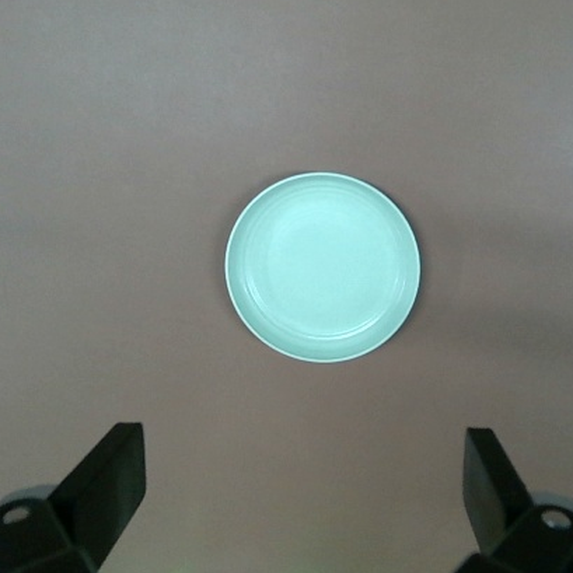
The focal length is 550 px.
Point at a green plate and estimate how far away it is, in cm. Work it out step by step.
Pixel: (322, 266)
Edge pixels: (254, 199), (391, 335)
Size in pixels = sqrt((391 - 254)^2 + (335 - 199)^2) = 193 px
Real size: about 19.9 cm
Depth = focal length * real size / size in pixels = 550 * 19.9 / 193 = 56.7 cm
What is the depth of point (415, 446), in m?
0.62
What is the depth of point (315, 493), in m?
0.64
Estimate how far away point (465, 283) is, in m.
0.58
